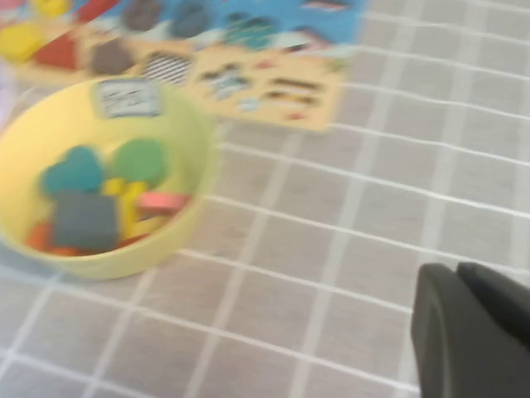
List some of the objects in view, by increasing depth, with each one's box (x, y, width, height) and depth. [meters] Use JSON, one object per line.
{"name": "red block", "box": [49, 247, 31, 10], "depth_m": 0.251}
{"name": "gray block", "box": [51, 192, 68, 60], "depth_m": 0.253}
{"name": "red block", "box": [26, 222, 25, 29], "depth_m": 0.260}
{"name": "pink block", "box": [138, 192, 52, 22], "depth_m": 0.276}
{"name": "teal heart block", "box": [41, 146, 63, 51], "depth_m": 0.283}
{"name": "yellow block", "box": [118, 182, 30, 58], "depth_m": 0.286}
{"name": "yellow block", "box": [132, 216, 37, 21], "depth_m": 0.289}
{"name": "yellow block", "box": [102, 177, 23, 19], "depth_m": 0.292}
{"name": "yellow bowl", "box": [0, 80, 218, 199], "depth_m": 0.299}
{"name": "green round block", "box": [110, 138, 57, 49], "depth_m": 0.302}
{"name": "gray block", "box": [91, 38, 43, 37], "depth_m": 0.357}
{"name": "colorful wooden puzzle board", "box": [0, 0, 366, 131], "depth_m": 0.360}
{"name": "red block", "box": [33, 33, 45, 37], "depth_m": 0.361}
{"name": "yellow block", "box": [0, 22, 44, 40], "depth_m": 0.366}

